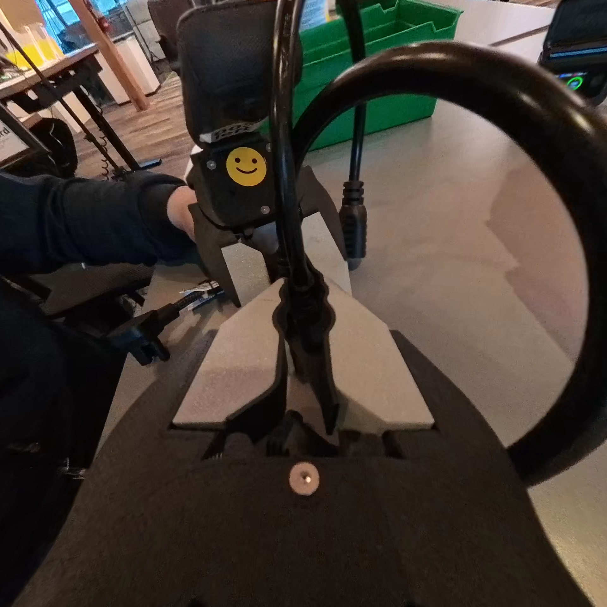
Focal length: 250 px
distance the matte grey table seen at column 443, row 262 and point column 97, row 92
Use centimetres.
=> 680.2 cm
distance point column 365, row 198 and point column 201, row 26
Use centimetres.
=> 24.3 cm
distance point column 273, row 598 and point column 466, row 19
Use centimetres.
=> 97.4 cm
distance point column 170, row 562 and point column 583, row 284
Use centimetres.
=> 27.0 cm
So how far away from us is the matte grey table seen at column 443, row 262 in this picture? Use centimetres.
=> 22.2 cm
